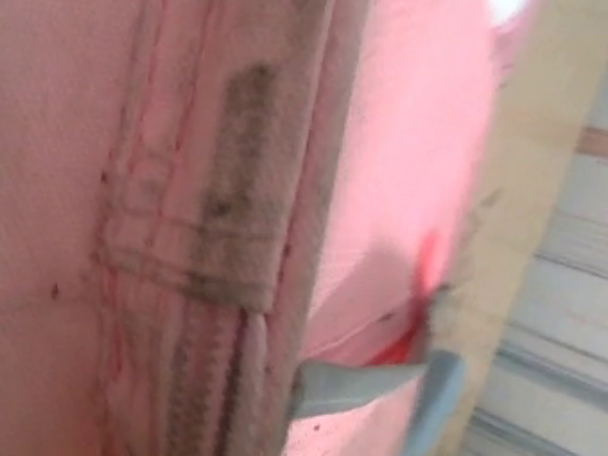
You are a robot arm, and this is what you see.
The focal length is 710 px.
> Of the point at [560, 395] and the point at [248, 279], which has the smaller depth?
the point at [248, 279]
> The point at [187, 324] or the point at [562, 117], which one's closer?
the point at [187, 324]
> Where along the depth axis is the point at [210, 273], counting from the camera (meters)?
about 0.072 m
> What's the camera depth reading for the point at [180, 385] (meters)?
about 0.073 m
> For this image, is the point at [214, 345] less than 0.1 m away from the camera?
yes
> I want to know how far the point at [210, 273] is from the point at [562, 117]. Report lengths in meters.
about 0.574 m
